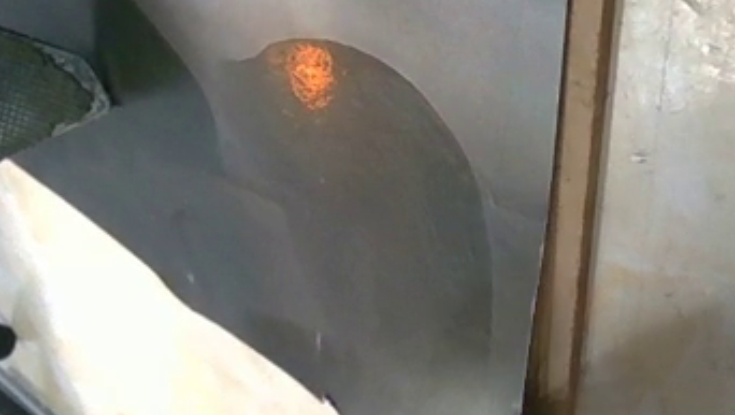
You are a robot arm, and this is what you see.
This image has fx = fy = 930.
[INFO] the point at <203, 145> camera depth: 0.186 metres.
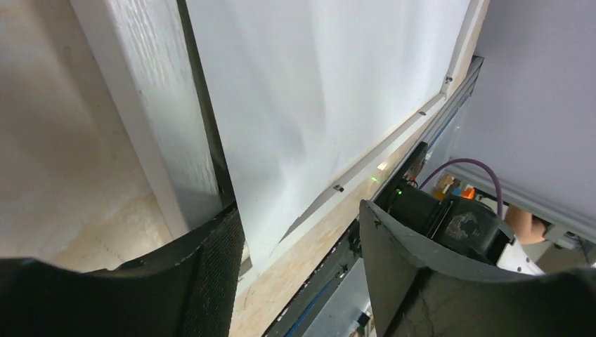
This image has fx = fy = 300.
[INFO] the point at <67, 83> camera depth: 0.091 metres.
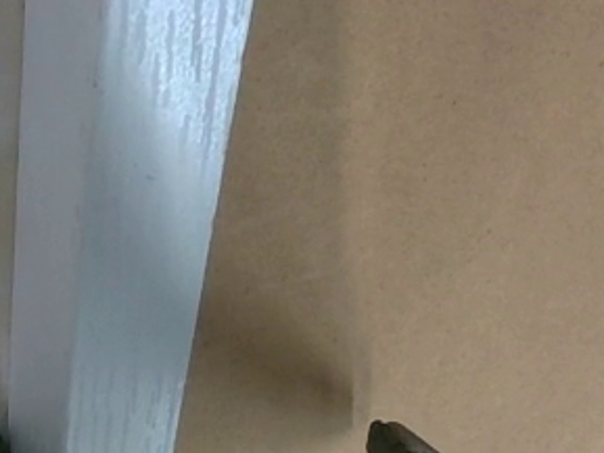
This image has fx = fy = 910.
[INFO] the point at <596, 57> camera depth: 0.147 metres.
